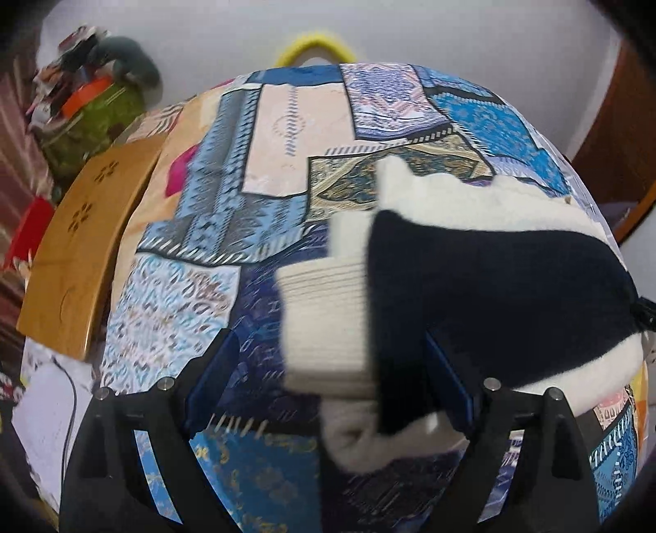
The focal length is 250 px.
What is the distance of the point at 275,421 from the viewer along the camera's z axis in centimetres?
12.5

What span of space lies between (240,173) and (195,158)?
81mm

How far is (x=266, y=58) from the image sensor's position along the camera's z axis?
0.91 metres

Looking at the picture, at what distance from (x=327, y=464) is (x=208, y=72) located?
1502mm

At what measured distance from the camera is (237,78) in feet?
1.44

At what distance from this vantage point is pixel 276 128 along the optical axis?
371 mm

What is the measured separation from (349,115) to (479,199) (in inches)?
11.71

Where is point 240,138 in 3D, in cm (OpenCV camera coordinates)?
(-14.1, -20.2, 34.9)

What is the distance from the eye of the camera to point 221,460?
4.68 inches

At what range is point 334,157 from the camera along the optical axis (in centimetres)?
35.4

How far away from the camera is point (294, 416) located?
124mm

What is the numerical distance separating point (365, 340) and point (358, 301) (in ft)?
0.07

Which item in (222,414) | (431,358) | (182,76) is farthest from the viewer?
(182,76)

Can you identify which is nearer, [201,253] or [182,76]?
[201,253]

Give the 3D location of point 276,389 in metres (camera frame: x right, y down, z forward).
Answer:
(-0.031, 0.075, 0.137)

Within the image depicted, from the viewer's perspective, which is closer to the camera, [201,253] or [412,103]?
[201,253]

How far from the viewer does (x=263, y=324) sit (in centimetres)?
16.8
